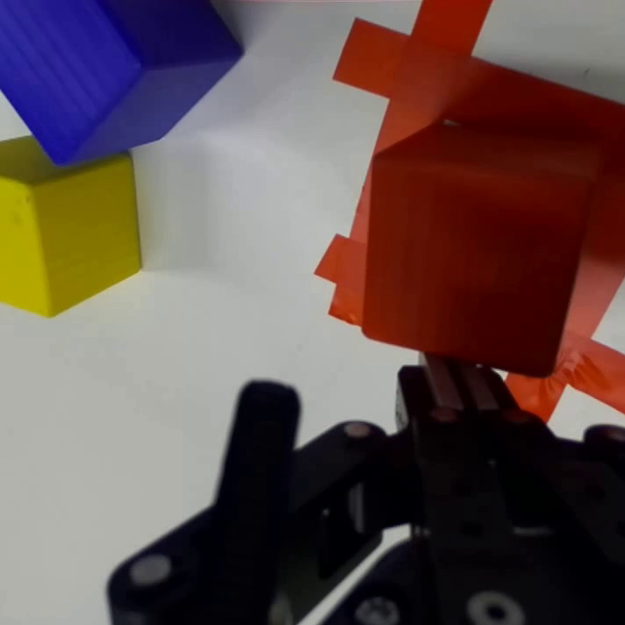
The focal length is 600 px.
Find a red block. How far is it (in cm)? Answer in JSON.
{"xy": [479, 191], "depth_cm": 13.4}
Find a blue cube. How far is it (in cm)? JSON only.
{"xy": [104, 67], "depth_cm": 15.8}
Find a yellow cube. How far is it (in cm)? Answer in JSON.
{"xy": [39, 218], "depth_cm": 19.5}
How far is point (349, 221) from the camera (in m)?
0.20
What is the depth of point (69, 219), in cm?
20.8
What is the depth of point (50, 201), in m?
0.20
